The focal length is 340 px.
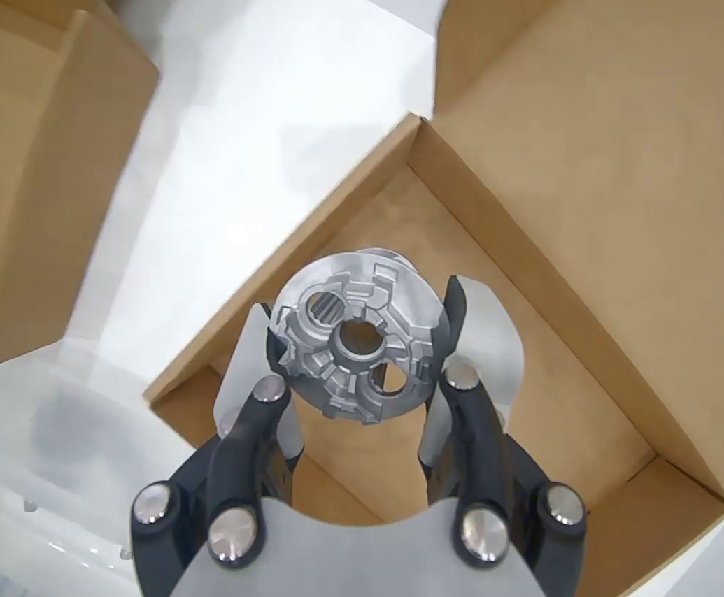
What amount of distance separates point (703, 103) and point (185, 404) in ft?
1.05

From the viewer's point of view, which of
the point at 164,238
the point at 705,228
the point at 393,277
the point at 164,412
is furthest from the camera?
the point at 164,238

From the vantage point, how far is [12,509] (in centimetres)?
29.1

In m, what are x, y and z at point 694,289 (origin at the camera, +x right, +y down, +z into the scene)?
(0.177, -0.004, 0.164)

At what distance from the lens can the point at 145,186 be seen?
23.3 centimetres

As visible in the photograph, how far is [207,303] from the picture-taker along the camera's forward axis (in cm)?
25.1

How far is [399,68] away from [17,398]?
0.39 meters

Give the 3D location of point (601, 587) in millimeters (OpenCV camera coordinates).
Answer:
(166, 203, 219)

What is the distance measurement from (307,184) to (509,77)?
5.59 inches

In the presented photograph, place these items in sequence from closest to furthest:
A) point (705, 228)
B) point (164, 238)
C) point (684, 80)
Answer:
point (684, 80) < point (705, 228) < point (164, 238)

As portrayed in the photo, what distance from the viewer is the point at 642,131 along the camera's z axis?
14.3cm

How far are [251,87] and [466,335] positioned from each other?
0.739 feet

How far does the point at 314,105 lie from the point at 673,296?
9.69 inches

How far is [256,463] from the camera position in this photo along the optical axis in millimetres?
71

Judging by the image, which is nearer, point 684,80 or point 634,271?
point 684,80

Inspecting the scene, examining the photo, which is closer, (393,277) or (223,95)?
(393,277)

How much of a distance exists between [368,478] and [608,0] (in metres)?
0.32

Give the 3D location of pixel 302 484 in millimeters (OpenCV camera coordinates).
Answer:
(-43, 132, 238)

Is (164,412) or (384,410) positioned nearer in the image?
(384,410)

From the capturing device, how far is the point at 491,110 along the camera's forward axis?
151mm

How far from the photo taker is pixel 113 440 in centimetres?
27.3

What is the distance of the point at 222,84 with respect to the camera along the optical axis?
0.725 ft

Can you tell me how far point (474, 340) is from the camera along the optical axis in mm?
96
